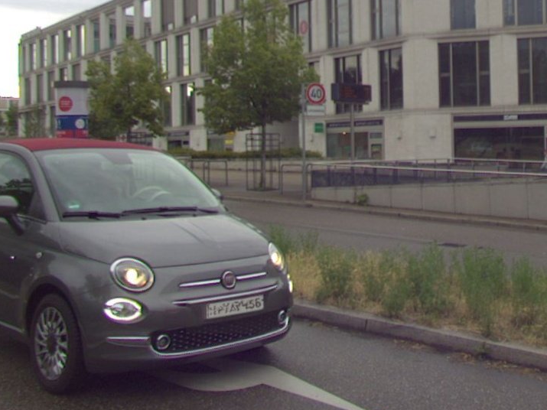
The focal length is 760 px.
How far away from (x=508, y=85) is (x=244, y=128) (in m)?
18.3

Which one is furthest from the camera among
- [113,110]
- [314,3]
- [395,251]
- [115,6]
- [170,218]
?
[115,6]

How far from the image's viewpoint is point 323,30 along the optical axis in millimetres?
46386

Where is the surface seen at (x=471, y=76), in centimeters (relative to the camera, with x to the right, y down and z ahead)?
(1124, -701, 4190)

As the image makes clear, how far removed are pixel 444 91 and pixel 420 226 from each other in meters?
26.9

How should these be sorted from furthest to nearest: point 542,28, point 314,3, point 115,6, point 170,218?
point 115,6
point 314,3
point 542,28
point 170,218

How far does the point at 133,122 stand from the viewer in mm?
30233

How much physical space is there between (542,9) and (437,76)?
634 centimetres

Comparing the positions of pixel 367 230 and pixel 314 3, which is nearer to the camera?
pixel 367 230

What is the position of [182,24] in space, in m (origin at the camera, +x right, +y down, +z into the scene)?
(-7.31, -14.34, 62.79)

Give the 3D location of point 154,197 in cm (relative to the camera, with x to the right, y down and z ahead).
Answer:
(-87, -6, 594)

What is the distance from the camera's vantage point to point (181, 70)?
2508 inches

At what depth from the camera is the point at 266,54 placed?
24285 millimetres

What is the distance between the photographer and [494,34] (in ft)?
123

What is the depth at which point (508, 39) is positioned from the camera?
37239 millimetres

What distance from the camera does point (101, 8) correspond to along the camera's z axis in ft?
255

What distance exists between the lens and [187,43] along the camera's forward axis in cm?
6225

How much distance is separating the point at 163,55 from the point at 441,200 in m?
52.8

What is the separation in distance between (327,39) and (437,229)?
1268 inches

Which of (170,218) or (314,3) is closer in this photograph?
(170,218)

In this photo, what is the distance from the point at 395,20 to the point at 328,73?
637 cm

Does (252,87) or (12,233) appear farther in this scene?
(252,87)

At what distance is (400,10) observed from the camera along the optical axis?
40237 millimetres
